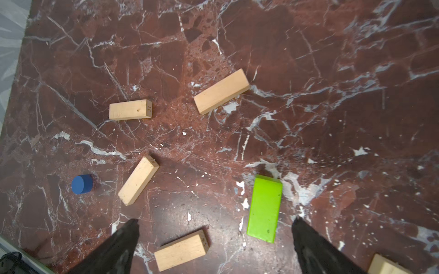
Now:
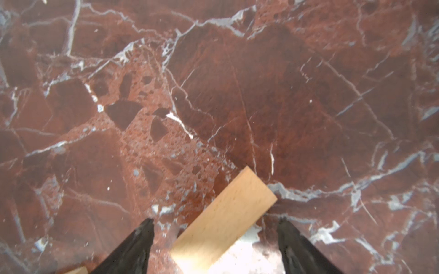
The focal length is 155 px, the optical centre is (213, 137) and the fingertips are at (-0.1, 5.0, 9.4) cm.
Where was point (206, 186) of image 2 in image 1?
[219, 78]
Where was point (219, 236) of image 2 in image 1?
[217, 94]
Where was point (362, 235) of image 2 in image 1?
[286, 120]
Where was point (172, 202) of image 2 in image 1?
[200, 82]
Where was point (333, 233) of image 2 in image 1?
[272, 115]
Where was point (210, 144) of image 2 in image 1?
[228, 59]
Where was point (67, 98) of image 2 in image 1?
[168, 21]
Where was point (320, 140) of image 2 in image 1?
[282, 69]
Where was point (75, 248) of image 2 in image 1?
[149, 93]
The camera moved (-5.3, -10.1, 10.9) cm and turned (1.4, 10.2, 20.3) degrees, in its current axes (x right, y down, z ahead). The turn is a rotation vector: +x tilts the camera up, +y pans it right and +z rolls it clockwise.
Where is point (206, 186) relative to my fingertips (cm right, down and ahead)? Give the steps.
In image 1: (219, 78)
Lens distortion: small, but non-square pixels can throw off triangulation
Depth ≈ 11.5 cm
Right of the camera ≈ -0.5 cm
Down from the camera ≈ 3.4 cm
From the fingertips = (right, down, depth) − fingertips = (-0.5, 3.4, 11.5) − (-0.1, 5.0, 9.4) = (-0.4, -1.6, 2.1) cm
Between the fingers? no
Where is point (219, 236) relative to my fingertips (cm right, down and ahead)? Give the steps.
In image 1: (217, 94)
Lens distortion: small, but non-square pixels can throw off triangulation
Depth ≈ 10.0 cm
Right of the camera ≈ 0.4 cm
Down from the camera ≈ 6.0 cm
From the fingertips = (right, down, depth) − fingertips = (0.4, 6.0, 10.0) − (-0.1, 5.0, 9.4) = (0.5, 1.0, 0.6) cm
Between the fingers? maybe
